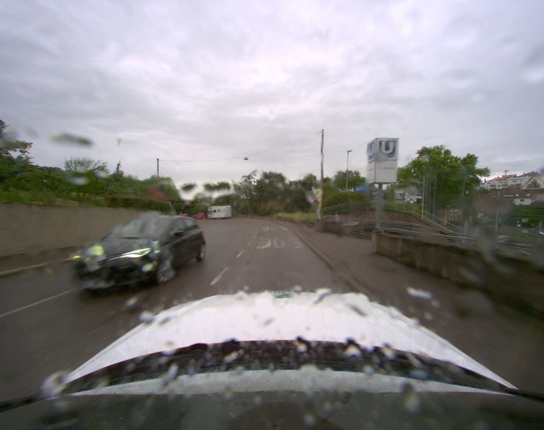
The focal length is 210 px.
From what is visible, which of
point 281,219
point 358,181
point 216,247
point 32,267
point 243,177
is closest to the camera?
point 32,267

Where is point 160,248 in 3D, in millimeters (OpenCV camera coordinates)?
(-2529, 765, 4815)

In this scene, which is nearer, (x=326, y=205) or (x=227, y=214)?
(x=326, y=205)

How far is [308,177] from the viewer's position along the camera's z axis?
166 feet

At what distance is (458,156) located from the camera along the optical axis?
45.3m

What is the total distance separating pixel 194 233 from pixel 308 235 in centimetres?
861

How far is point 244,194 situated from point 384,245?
50071mm

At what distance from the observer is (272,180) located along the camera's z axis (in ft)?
152

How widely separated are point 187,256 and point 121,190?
46.0 ft

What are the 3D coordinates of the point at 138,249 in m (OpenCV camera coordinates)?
(-2.97, 0.76, 4.70)

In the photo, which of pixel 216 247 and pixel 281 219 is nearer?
pixel 216 247

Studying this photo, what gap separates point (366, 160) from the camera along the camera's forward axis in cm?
765

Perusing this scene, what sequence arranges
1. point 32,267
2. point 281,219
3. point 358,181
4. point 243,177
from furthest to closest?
point 358,181, point 243,177, point 281,219, point 32,267

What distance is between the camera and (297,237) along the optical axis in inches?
536

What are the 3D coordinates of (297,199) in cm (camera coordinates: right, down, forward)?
(595, -357, 4972)

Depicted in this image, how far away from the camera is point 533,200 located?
51.6 ft

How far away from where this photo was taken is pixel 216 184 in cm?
5514

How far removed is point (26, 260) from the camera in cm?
683

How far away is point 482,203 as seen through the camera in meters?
18.6

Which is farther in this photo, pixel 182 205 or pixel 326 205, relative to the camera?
pixel 182 205

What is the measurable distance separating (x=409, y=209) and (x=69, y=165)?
100 ft

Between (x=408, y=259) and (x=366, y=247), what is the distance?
3204 mm

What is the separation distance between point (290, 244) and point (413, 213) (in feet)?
70.4
